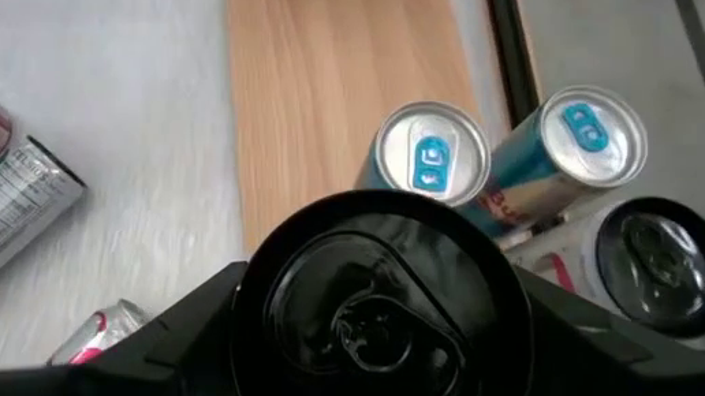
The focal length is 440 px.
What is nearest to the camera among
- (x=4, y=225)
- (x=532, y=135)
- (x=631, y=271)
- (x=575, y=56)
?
(x=631, y=271)

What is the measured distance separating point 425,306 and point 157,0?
1.428ft

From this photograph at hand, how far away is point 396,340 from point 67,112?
1.291 ft

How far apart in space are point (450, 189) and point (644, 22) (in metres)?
1.804

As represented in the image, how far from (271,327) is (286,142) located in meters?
0.264

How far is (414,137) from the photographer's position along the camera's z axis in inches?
8.01

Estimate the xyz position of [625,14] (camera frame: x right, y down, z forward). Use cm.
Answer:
(93.7, -63.3, 160.6)

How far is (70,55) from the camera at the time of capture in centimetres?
38.3

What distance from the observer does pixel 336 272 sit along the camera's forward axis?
0.291ft

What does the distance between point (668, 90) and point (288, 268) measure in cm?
181.6

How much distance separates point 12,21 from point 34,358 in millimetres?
300

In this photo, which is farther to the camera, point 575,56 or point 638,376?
point 575,56

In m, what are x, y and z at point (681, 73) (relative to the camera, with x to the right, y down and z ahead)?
(1.091, -0.415, 1.555)

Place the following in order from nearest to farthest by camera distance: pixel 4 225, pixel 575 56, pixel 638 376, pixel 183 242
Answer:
pixel 638 376 < pixel 4 225 < pixel 183 242 < pixel 575 56

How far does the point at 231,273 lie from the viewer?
0.313ft

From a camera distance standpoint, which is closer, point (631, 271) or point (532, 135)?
point (631, 271)

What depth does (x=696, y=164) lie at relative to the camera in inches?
56.94

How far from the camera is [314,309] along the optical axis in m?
0.087

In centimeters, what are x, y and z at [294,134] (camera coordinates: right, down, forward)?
(-4.5, -4.9, 34.1)

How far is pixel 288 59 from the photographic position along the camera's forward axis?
360 mm

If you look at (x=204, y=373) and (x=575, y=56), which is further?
(x=575, y=56)

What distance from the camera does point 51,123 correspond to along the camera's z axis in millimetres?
362

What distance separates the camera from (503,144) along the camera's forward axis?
0.257 meters
